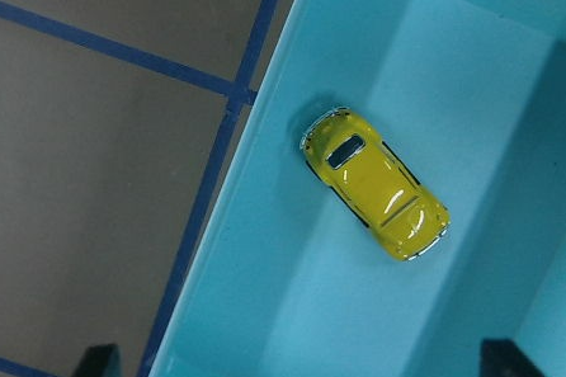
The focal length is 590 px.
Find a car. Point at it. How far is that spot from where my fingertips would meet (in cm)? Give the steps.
Where the fingertips would meet: pixel (296, 354), depth ≈ 16.0 cm
Car: pixel (344, 149), depth ≈ 35.9 cm
Ahead = object depth - fingertip depth = 35.9 - 16.0 = 19.9 cm
Right of the fingertips ≈ 4.4 cm
Down from the fingertips ≈ -5.3 cm
Distance = sqrt(ahead^2 + right^2 + down^2) = sqrt(19.9^2 + 4.4^2 + (-5.3)^2) = 21.1 cm
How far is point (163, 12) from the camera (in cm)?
38.4
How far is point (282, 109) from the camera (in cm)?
38.7
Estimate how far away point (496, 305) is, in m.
0.407
